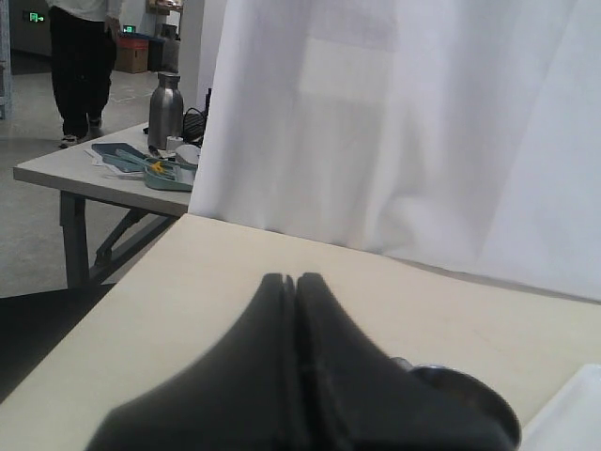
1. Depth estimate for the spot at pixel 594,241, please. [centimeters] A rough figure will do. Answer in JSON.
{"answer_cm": 65}
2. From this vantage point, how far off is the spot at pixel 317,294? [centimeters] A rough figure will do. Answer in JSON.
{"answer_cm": 10}
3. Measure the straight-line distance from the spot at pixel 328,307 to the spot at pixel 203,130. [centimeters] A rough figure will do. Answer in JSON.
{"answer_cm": 120}
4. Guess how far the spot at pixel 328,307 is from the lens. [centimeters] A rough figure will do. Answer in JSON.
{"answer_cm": 10}
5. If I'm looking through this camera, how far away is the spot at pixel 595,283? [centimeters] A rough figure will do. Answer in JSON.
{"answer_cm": 67}
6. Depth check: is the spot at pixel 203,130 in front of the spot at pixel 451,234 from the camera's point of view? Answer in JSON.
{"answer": false}
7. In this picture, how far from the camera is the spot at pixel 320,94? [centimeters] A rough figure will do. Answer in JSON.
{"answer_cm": 68}
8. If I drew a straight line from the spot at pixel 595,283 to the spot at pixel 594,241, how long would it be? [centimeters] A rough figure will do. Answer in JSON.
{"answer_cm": 6}
